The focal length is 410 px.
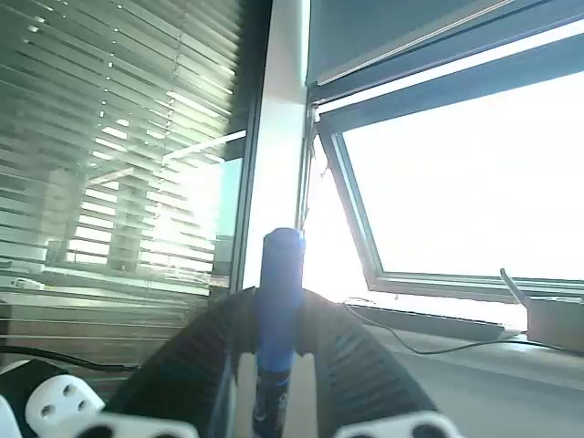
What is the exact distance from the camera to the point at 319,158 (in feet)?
3.364

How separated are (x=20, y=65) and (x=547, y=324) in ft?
2.906

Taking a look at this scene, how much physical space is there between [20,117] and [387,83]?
68.9cm

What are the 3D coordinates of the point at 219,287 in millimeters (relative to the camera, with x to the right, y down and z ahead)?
(-180, 147, 883)

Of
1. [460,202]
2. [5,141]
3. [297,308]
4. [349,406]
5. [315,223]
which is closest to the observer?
[349,406]

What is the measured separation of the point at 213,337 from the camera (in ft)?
0.339

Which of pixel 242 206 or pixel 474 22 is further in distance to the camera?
pixel 242 206

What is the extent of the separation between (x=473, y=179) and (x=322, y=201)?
36.0 cm

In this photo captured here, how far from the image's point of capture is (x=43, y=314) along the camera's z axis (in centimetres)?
66.5

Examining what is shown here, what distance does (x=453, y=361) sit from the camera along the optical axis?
1.721 ft

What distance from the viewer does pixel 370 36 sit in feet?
2.884

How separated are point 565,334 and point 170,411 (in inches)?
22.11

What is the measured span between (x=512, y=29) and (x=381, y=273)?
54.0cm

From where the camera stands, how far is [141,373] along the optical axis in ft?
0.292

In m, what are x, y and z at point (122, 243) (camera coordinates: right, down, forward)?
(-0.333, 0.044, 0.761)

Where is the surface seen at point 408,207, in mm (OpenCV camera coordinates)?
(230, -26, 899)

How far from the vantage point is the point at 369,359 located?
9.7 centimetres

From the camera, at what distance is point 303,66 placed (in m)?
1.043

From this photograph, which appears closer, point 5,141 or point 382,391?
point 382,391

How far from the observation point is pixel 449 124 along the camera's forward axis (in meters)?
0.822

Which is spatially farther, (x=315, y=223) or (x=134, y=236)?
(x=315, y=223)

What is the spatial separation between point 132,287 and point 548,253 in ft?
2.445

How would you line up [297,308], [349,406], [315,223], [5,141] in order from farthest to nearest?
[315,223] > [5,141] > [297,308] > [349,406]
